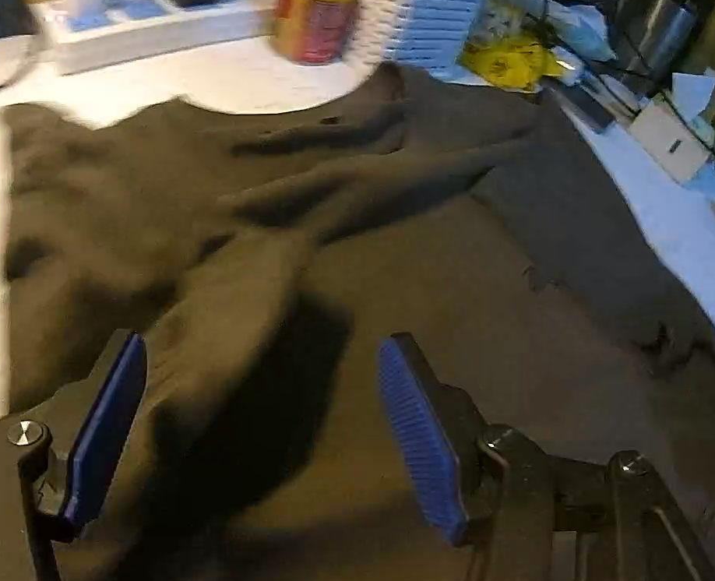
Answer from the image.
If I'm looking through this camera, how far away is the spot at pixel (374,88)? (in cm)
31.2 centimetres

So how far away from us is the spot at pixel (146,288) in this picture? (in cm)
17.2 centimetres

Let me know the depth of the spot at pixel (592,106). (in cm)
43.9 centimetres

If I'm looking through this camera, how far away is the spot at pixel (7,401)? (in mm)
130 millimetres

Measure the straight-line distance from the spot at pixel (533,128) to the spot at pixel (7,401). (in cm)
38.0 centimetres

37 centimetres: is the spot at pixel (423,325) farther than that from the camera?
no

